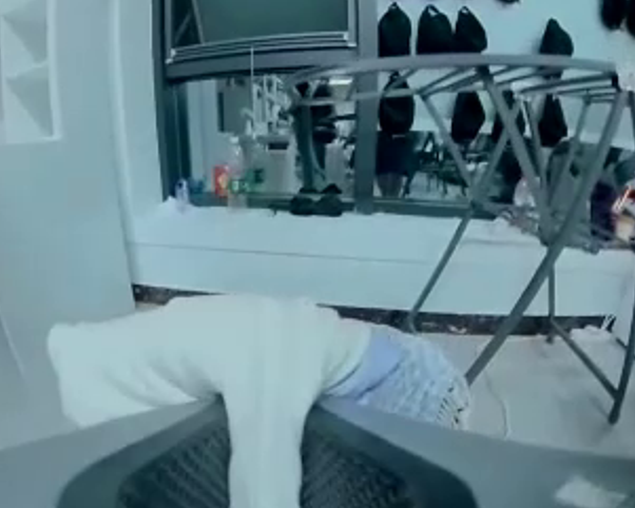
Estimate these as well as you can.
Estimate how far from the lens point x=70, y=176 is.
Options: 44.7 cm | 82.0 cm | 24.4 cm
82.0 cm
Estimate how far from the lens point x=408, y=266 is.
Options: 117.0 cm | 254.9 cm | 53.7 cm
117.0 cm
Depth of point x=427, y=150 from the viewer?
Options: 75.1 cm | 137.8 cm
137.8 cm
